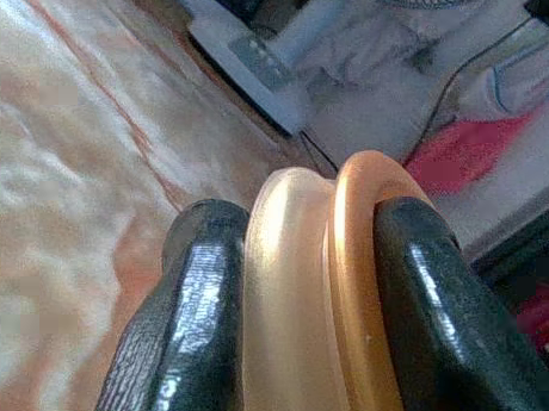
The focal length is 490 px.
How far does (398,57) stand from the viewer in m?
0.896

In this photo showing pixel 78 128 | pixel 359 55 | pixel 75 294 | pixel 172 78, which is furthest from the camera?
pixel 359 55

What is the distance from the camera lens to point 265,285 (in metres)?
0.078

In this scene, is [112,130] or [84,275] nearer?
[84,275]

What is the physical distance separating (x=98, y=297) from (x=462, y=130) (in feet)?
2.412

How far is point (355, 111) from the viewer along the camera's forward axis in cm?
95.1

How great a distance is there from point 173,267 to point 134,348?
0.017m

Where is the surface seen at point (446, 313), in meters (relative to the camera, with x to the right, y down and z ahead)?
(0.023, 0.014, 0.064)

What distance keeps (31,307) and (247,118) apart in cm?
46.8

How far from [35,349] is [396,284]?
6.78 inches

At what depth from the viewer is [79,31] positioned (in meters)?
0.428

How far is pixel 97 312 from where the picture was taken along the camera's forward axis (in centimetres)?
23.0

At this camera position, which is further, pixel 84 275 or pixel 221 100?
pixel 221 100

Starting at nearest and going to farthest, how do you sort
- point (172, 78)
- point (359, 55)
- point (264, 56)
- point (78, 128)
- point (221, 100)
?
point (78, 128), point (172, 78), point (221, 100), point (264, 56), point (359, 55)

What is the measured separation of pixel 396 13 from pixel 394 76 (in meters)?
0.117

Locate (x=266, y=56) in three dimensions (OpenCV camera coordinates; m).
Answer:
(-0.013, -0.223, 0.717)

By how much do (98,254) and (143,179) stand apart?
0.096 meters

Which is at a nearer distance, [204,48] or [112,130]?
[112,130]

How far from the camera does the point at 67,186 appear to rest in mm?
273

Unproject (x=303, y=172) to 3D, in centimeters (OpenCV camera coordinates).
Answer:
(0.6, -0.7, 10.7)

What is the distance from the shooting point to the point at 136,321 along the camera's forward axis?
2.70 inches

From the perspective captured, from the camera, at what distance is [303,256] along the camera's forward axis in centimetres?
8.2

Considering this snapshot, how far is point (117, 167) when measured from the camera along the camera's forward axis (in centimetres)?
32.5
